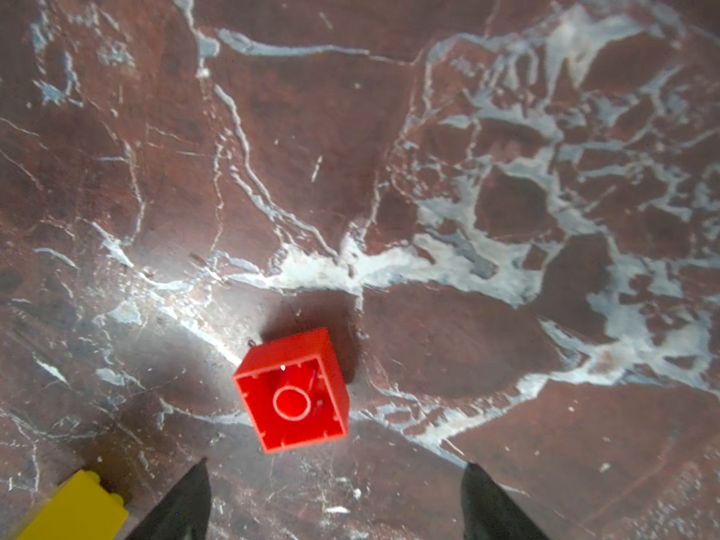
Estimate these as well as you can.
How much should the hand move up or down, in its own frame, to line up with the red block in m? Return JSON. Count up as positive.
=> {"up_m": 0.010}
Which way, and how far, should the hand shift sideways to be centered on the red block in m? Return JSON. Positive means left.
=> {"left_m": 0.016}
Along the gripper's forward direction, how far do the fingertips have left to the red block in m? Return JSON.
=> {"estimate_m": 0.026}
